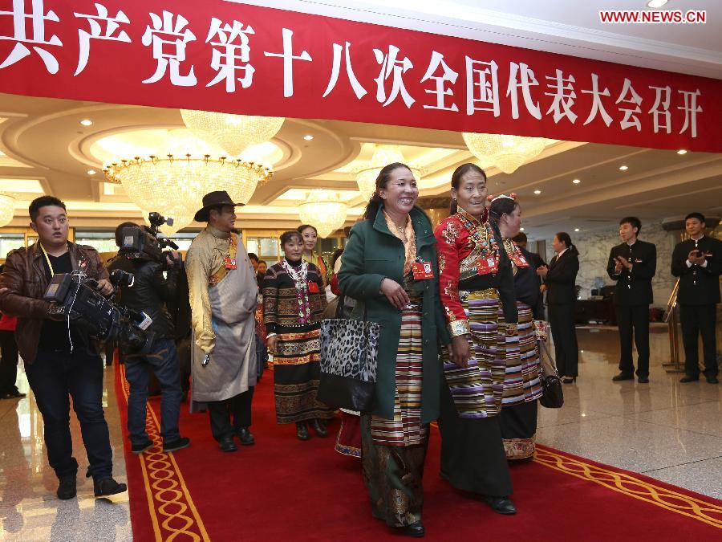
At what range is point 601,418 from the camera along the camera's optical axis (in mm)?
4027

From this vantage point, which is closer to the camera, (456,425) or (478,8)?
(456,425)

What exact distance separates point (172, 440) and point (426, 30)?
9.57 ft

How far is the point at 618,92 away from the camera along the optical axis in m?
3.92

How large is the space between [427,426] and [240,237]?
204 centimetres

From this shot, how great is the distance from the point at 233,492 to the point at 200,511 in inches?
10.9

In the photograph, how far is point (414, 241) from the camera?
242cm

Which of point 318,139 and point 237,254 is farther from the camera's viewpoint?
point 318,139

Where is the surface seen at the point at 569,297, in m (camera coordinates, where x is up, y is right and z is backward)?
(-0.26, 2.07, -5.80)

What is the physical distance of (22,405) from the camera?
5438 millimetres

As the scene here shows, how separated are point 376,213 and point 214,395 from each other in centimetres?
179

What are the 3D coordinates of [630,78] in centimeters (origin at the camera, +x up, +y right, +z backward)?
(131, 184, -398)

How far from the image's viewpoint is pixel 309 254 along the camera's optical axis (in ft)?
16.2

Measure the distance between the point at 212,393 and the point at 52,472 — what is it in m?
0.95

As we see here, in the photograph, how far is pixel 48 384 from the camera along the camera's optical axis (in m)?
2.75

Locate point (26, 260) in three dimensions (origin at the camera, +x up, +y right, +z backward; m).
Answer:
(0.05, -1.57, -2.74)

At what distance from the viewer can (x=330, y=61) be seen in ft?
10.2

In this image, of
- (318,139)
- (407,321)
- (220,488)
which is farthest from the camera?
(318,139)

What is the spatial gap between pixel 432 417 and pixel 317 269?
79.2 inches

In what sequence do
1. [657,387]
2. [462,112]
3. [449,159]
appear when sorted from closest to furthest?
1. [462,112]
2. [657,387]
3. [449,159]

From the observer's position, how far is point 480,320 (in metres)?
2.55

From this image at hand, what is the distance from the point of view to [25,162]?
27.1 feet

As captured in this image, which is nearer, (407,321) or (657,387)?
(407,321)
